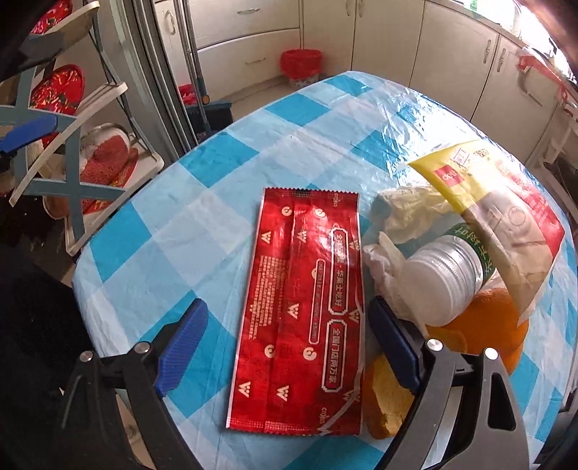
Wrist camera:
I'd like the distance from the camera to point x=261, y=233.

14.0 cm

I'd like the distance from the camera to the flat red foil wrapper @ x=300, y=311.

11.5 cm

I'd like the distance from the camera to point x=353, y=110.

22.0 cm

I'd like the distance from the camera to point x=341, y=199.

15.0 cm

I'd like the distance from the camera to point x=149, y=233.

14.3 cm

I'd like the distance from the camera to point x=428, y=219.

13.1 cm

